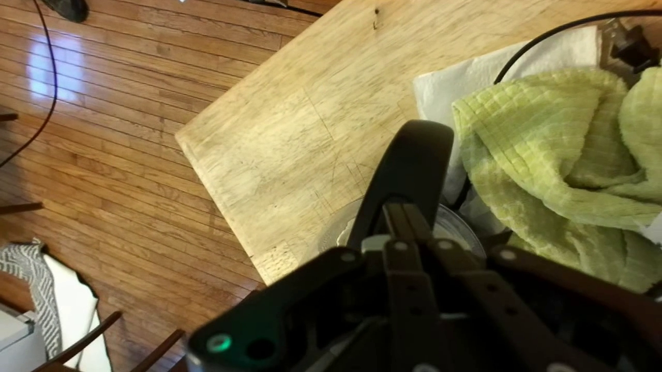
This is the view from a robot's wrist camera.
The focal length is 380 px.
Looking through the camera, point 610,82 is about 291 millimeters away.
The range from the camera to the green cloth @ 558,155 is 261 millimeters.
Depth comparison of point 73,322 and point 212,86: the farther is point 73,322.
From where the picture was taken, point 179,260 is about 1722 millimeters away.
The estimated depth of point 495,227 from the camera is 327 millimeters.
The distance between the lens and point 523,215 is 297 millimeters.
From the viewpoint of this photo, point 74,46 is 1621 millimeters away.
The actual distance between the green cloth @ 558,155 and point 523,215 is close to 56 millimeters.
